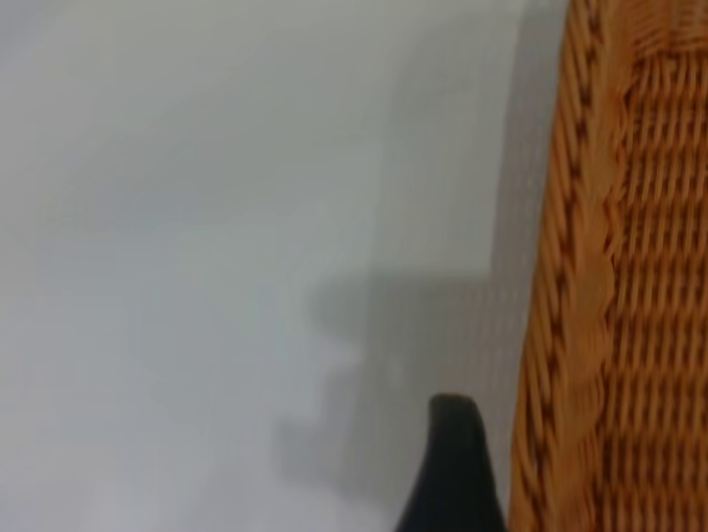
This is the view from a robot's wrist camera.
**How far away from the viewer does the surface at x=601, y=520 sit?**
30.0 cm

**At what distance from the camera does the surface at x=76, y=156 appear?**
38.2 cm

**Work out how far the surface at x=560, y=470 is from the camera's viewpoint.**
25.0 cm

